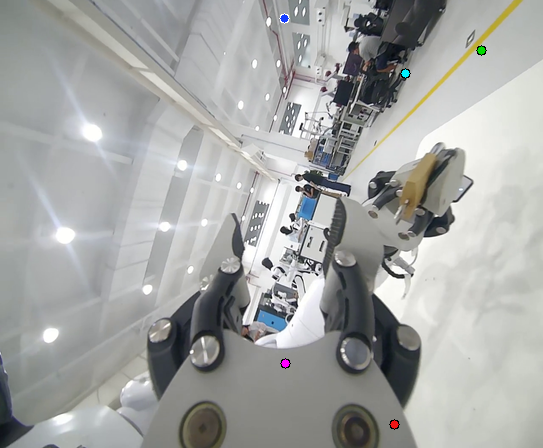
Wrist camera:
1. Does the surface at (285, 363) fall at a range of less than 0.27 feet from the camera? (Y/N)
Y
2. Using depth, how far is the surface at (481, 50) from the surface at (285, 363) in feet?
8.5 feet
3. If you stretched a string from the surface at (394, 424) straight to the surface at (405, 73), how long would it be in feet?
16.6 feet
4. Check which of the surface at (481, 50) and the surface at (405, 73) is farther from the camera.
The surface at (405, 73)
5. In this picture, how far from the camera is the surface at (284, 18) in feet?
18.4 feet
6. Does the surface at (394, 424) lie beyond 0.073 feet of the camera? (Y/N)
Y
